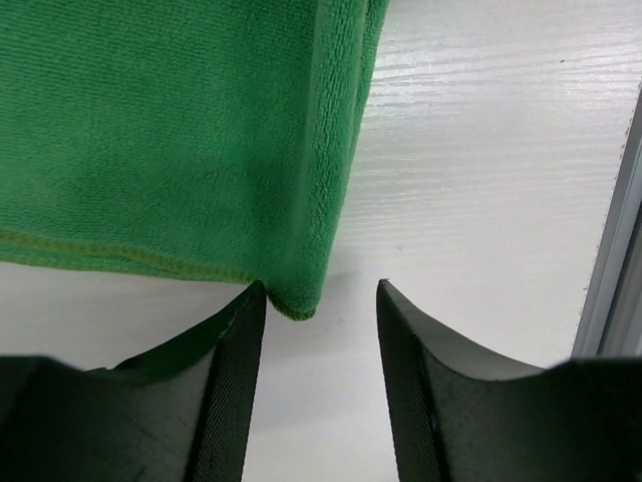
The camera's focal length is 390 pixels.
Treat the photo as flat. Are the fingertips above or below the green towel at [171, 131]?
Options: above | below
below
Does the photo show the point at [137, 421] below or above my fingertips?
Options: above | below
below
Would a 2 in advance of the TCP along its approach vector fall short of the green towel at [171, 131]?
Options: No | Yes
No
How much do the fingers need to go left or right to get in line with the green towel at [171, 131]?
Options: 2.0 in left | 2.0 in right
2.0 in left
